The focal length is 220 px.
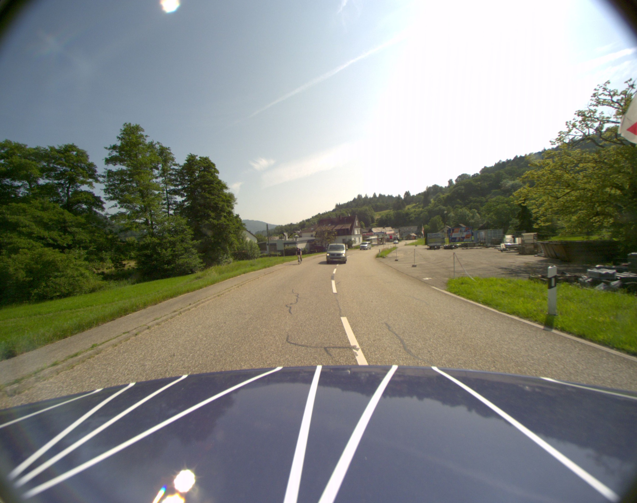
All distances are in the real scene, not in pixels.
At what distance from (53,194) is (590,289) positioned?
40.6 m

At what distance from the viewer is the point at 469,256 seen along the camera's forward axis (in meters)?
24.1

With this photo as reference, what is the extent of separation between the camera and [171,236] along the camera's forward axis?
32.6 meters

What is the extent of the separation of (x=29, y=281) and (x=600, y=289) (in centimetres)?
3375

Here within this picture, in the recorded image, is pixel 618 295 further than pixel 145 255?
No

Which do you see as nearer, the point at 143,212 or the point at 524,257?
the point at 524,257

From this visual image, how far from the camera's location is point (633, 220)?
11.7 m

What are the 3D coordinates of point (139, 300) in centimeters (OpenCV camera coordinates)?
(-1272, 329, 1576)

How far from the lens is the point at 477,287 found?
28.0ft

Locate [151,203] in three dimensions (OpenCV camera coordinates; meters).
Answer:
(-21.83, -6.57, 28.97)

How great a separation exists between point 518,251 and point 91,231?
4912 cm

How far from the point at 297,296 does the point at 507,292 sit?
23.2 ft

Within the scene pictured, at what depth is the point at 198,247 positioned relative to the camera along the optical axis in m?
38.9

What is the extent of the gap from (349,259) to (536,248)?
18.2 m

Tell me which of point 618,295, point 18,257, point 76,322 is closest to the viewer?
point 618,295

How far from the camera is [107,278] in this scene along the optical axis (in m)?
29.0

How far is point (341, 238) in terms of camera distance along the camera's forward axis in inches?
2790

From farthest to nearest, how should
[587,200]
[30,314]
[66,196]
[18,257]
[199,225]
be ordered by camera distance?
[199,225] > [66,196] > [18,257] > [30,314] > [587,200]

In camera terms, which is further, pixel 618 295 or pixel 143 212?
pixel 143 212

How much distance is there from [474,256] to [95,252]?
44.2 m

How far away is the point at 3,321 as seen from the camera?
13.7m

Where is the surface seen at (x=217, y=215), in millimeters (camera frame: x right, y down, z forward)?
(-18215, -6791, 39787)

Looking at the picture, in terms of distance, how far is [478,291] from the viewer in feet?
26.6
